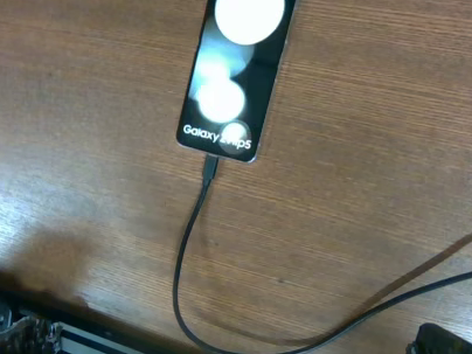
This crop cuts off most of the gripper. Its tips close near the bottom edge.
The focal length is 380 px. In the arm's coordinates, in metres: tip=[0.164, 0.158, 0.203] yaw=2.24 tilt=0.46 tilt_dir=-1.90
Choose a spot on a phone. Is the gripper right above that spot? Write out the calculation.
Phone: pixel (247, 15)
Spot straight below the gripper: (306, 234)
Offset right in the image ~ -0.048 m
Offset up in the image ~ 0.171 m
Image right, in the arm's axes = (cos(yaw), sin(yaw)) = (cos(2.24), sin(2.24)) = (-0.620, 0.784)
Image up, in the arm's axes = (-sin(yaw), cos(yaw)) = (-0.784, -0.620)
Move = offset right * image right + offset up * image up = -0.048 * (-0.620, 0.784) + 0.171 * (-0.784, -0.620) = (-0.104, -0.144) m
Target = tip + move = (0.164, 0.158) + (-0.104, -0.144) = (0.060, 0.014) m
Length of the move = sqrt((-0.104)**2 + (-0.144)**2) = 0.178 m
Lined up (within 0.02 m)? 0.178 >= 0.02, so no
